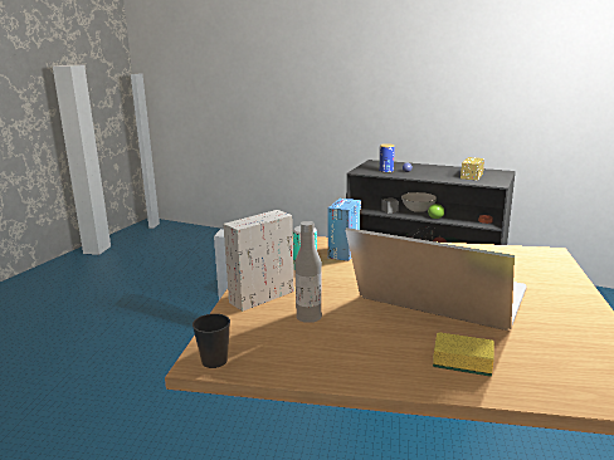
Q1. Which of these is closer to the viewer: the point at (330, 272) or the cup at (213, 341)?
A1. cup at (213, 341)

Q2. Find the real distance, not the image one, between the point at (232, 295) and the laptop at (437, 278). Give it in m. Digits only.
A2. 0.49

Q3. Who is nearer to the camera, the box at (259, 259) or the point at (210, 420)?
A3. box at (259, 259)

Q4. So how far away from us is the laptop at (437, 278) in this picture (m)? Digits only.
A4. 1.16

